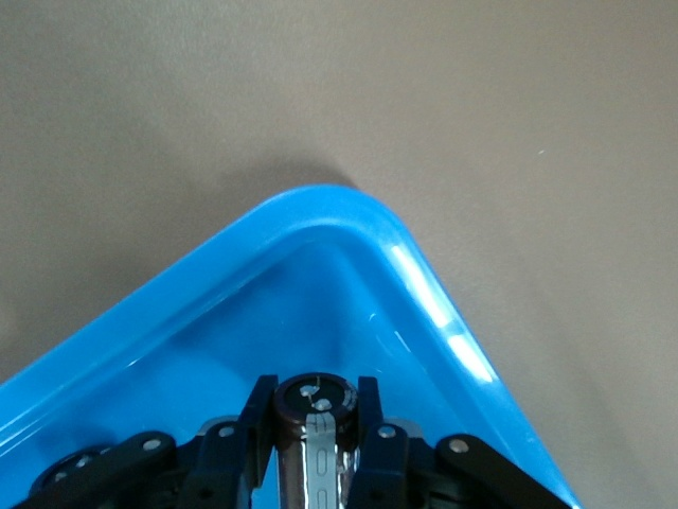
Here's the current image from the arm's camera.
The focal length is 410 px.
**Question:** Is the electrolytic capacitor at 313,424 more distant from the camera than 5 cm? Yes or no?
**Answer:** Yes.

